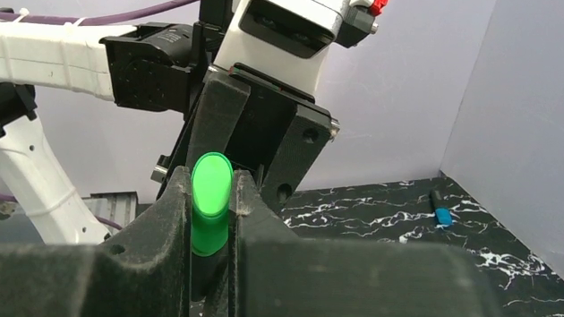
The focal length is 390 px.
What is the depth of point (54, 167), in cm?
45.5
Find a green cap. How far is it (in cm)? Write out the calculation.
Position in the image: (212, 168)
Edge pixels: (210, 254), (212, 152)
Span in the image = √((212 - 210)² + (254 - 152)²) = 102 px
Real span ≈ 3.4 cm
Distance = focal length · real span / span in the image = 390 · 3.4 / 102 = 13.0 cm
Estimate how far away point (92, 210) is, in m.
0.767
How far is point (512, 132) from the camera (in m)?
0.764
